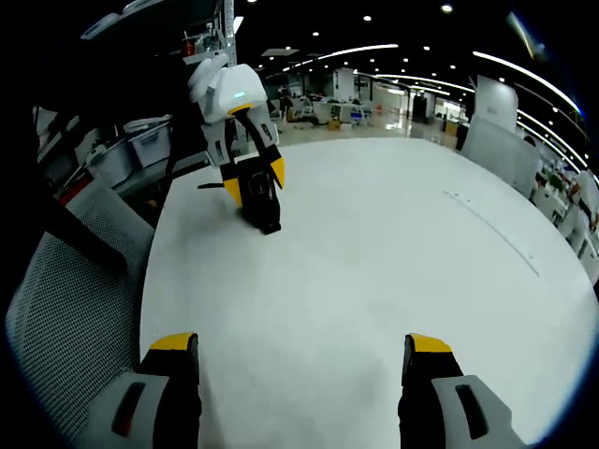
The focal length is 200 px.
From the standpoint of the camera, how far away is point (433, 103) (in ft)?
11.665

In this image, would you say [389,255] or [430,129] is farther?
[430,129]

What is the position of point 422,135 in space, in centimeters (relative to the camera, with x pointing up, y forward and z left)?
(229.0, 337.5, -267.2)

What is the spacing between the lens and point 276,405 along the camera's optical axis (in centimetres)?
11.0

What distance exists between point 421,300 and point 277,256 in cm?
16.5

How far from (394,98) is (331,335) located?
6163mm

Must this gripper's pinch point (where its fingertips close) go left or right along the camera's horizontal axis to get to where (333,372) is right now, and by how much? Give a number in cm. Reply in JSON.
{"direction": "right", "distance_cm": 2.1}

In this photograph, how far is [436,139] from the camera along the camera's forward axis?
325.4 cm

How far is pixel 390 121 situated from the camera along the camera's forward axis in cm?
414.0

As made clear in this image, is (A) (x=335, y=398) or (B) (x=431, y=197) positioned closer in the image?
(A) (x=335, y=398)

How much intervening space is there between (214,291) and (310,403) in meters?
0.143

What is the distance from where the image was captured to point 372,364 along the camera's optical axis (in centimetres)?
13.1

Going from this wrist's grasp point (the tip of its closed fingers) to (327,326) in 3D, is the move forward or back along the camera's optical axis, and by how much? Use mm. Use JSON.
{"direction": "forward", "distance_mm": 35}

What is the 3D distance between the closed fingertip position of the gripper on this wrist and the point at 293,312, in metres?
0.048

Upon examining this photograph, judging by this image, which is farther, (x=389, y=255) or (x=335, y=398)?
(x=389, y=255)

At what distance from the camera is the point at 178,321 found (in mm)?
161

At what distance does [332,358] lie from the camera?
5.46 inches

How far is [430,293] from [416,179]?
28.8cm

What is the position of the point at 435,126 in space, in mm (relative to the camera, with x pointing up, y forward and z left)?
(3058, 3881, -3657)

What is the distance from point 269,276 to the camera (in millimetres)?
203

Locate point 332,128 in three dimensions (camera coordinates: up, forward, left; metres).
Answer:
(2.287, 3.655, -0.637)

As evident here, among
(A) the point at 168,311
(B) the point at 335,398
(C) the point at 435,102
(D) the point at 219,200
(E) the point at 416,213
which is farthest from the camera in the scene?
(C) the point at 435,102

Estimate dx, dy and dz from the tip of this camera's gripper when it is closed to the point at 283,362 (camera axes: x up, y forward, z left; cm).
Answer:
(-3.9, 1.3, 1.9)

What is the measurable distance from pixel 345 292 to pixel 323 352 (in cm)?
6.4

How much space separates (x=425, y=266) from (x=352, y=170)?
0.847 ft

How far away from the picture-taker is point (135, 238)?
262mm

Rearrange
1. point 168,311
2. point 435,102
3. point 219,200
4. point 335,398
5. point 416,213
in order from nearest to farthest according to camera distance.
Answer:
point 335,398, point 168,311, point 416,213, point 219,200, point 435,102
